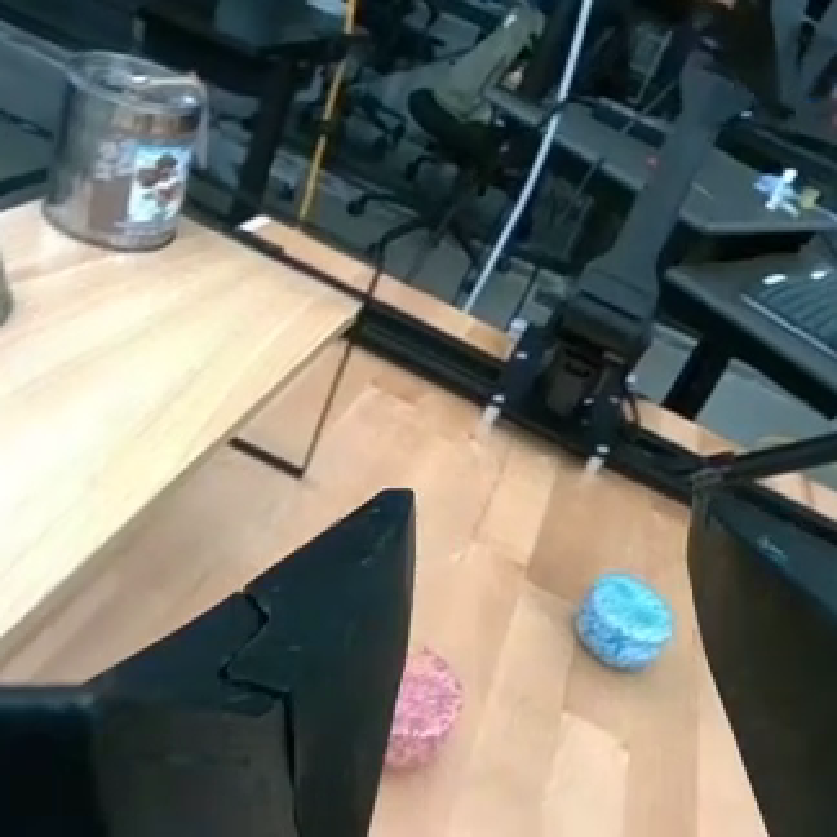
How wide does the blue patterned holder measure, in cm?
approximately 5.9 cm
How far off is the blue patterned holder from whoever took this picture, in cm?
approximately 56.1 cm
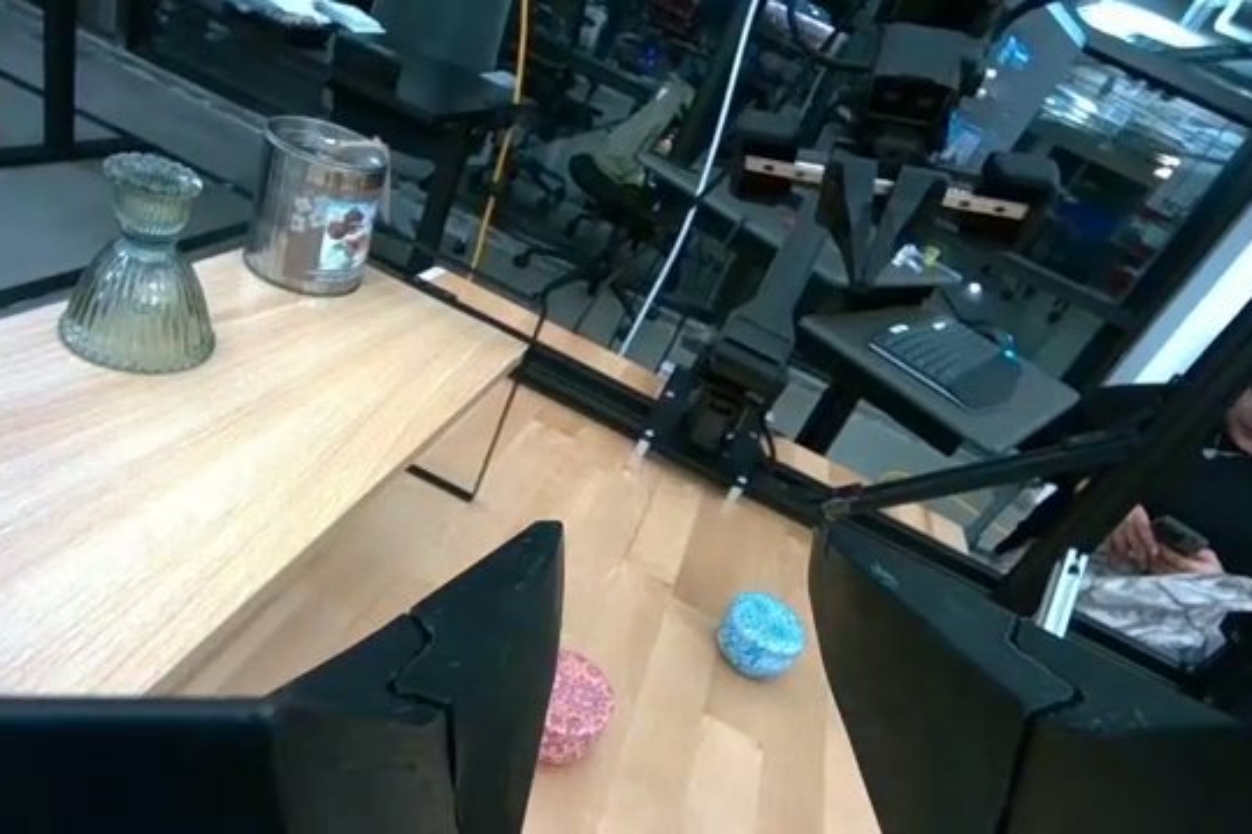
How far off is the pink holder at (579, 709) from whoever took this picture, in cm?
approximately 43.9 cm
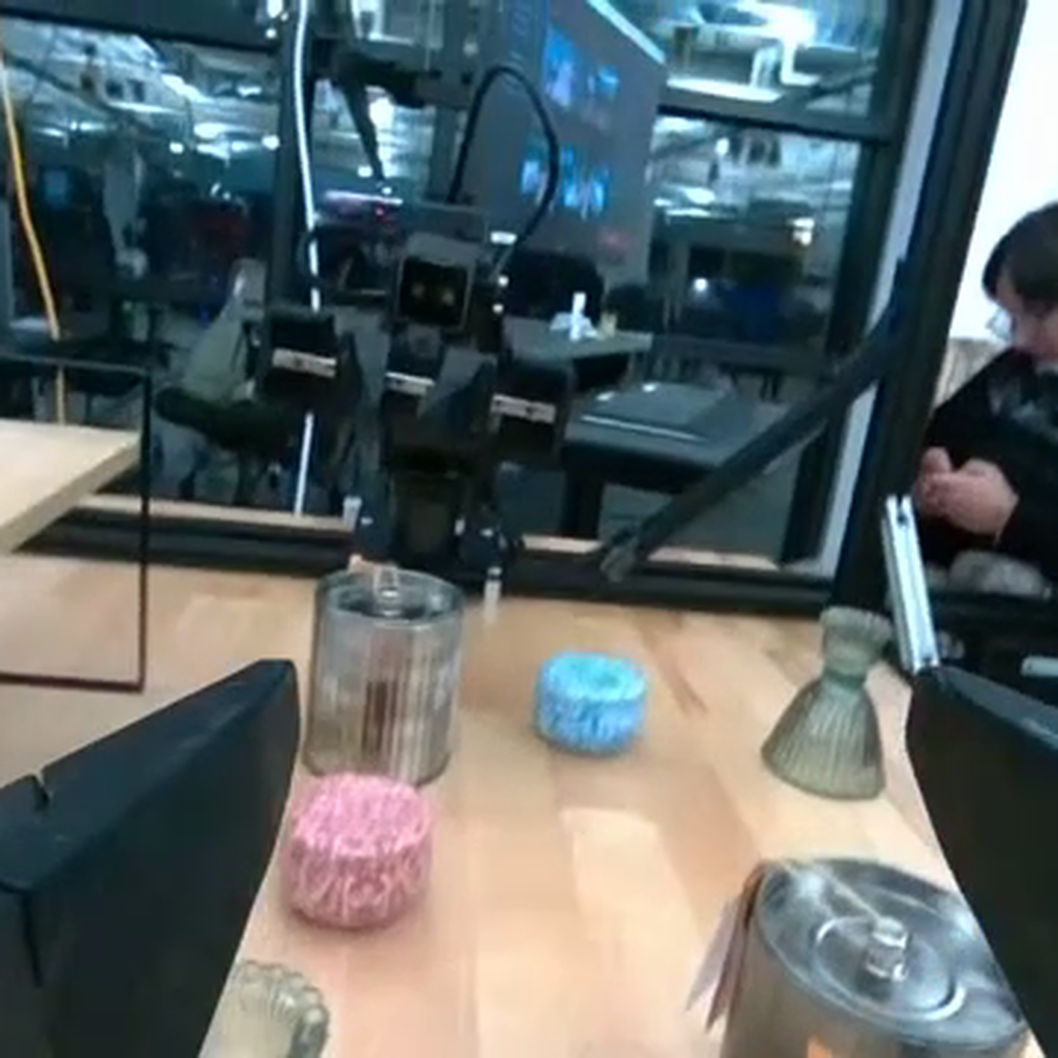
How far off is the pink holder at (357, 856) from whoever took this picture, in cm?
approximately 35.4 cm
